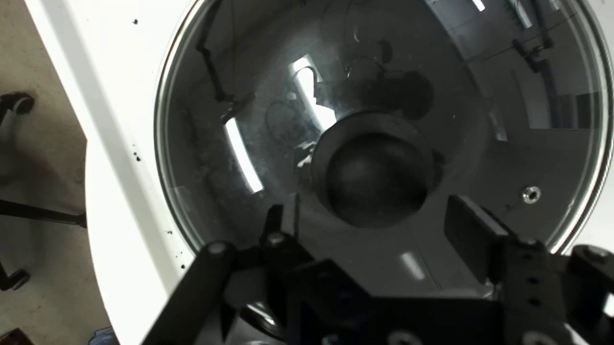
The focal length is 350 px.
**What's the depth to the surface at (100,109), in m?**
About 0.314 m from the camera.

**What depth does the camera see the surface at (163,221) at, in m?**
It's about 0.360 m away.

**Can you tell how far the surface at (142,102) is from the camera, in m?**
Estimated at 0.319 m.

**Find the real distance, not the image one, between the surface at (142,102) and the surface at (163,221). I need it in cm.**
Looks like 12.0 cm.

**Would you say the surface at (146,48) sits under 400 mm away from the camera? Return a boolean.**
True

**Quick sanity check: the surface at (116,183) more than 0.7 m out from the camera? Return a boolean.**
False

